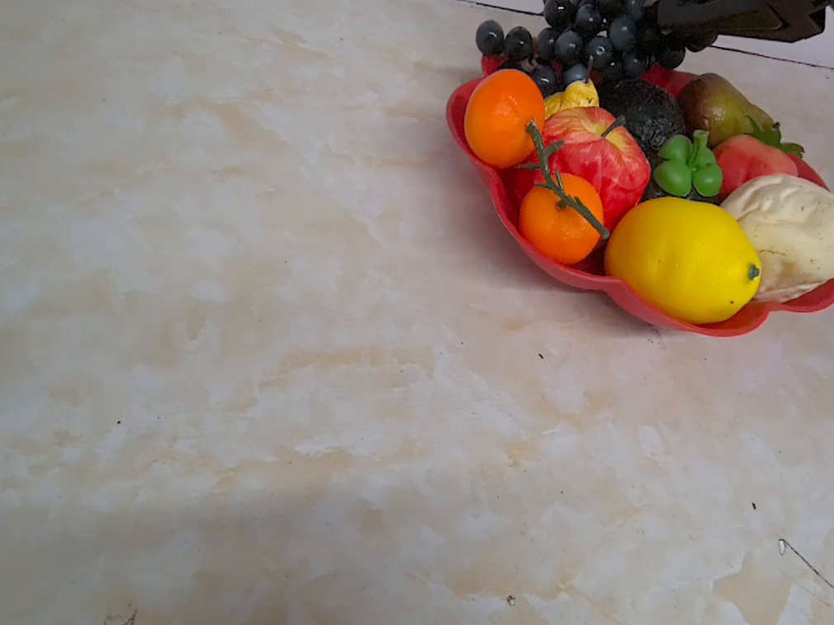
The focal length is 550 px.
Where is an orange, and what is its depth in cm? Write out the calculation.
Position in the image: (505, 102)
Opposite edges: (468, 107), (527, 124)
Span in the image = √((527 - 468)² + (124 - 107)²) = 61 px
Physical span ≈ 3.1 cm
Distance = focal length · physical span / span in the image = 550 · 3.1 / 61 = 28.0 cm
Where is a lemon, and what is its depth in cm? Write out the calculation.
Position in the image: (681, 253)
Opposite edges: (627, 214), (748, 300)
Span in the image = √((748 - 627)² + (300 - 214)²) = 148 px
Physical span ≈ 7.2 cm
Distance = focal length · physical span / span in the image = 550 · 7.2 / 148 = 26.8 cm
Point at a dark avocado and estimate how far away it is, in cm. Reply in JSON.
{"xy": [659, 109], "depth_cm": 36.5}
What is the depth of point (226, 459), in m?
0.23
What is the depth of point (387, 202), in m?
0.33
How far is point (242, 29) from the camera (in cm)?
39.0
